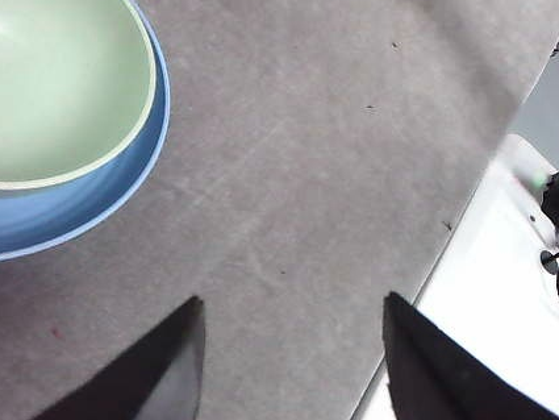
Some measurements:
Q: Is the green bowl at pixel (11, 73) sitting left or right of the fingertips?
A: left
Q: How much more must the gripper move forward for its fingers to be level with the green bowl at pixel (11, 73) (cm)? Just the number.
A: 19.4
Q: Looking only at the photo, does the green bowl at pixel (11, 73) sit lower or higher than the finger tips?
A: higher
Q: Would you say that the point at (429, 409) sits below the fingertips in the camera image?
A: yes
